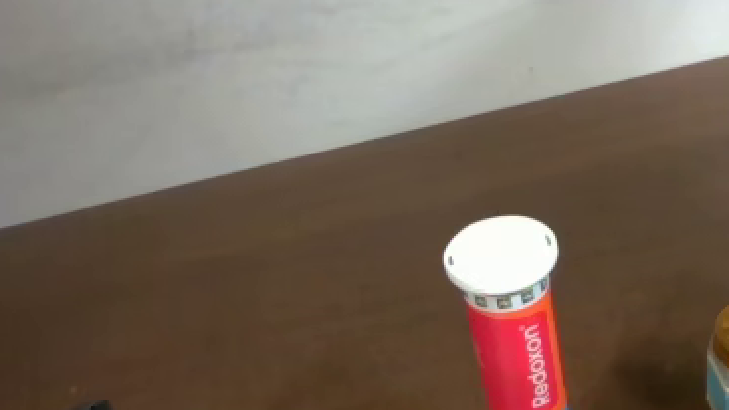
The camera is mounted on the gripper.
How much farther than the tube at (521, 391) is the surface at (319, 276) from the camera?
0.257 m.
Estimate how far from the lens the surface at (161, 139) is.
0.629 m.
Compute the depth of the surface at (416, 4) in camera coordinates.
0.566 m.
Let me know the depth of the surface at (537, 20).
0.572 m.
At what distance from the camera does the surface at (119, 102) appear?
0.611 m.
Tell me the distance from the camera to the surface at (274, 105).
0.612 m.
Please report the distance between the lens and the surface at (698, 135).
0.474 m.
how far the tube at (521, 391) from the surface at (119, 102)
0.519 m.
